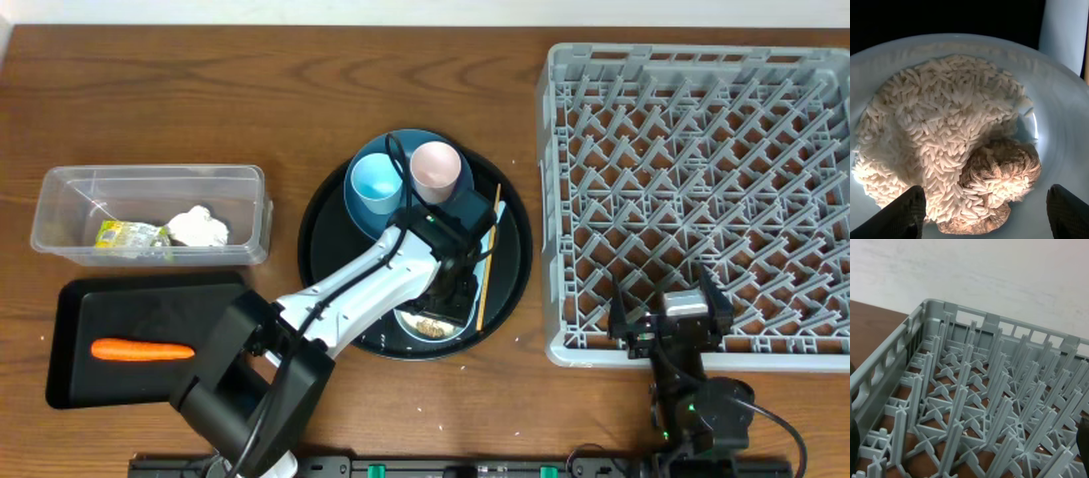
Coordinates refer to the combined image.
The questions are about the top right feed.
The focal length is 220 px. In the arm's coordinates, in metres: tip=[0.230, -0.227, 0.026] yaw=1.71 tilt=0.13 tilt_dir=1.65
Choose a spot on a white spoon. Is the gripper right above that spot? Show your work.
White spoon: at (1062, 27)
Going straight down, the gripper lands at: (983, 186)
Offset right in the picture ≈ 0.037 m
Offset up in the picture ≈ 0.068 m
Picture right, in the arm's axes = (cos(yaw), sin(yaw)) = (cos(1.71), sin(1.71)) = (-0.139, 0.990)
Picture up, in the arm's axes = (-sin(yaw), cos(yaw)) = (-0.990, -0.139)
Move = offset right × picture right + offset up × picture up = 0.037 × (-0.139, 0.990) + 0.068 × (-0.990, -0.139) = (-0.072, 0.027) m
New position = tip + move = (0.230, -0.227) + (-0.072, 0.027) = (0.158, -0.200) m
Length of the move = √((-0.072)² + 0.027²) = 0.077 m
Lined up (within 0.02 m)? 0.077 ≥ 0.02, so no
